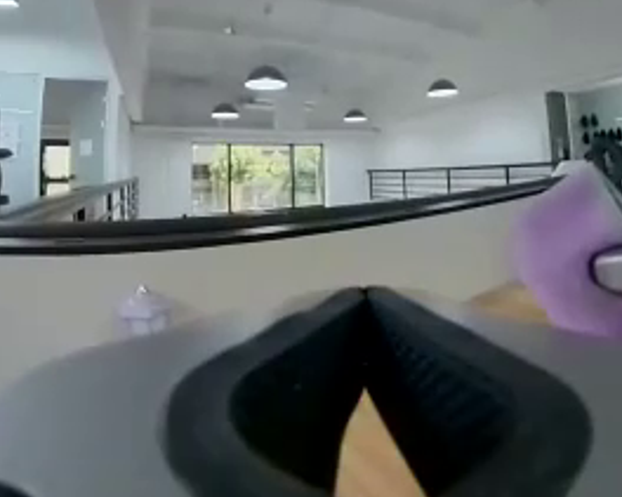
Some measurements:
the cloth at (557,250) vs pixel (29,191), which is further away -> Pixel (29,191) is further away.
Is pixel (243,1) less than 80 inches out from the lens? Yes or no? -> no
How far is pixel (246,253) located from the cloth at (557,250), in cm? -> About 49.1 centimeters, straight-line.
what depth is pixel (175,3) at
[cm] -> It's 362.3 centimeters away.
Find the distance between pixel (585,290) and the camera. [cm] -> About 20.4 centimeters.
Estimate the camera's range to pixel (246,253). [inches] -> Roughly 24.4 inches from the viewpoint.
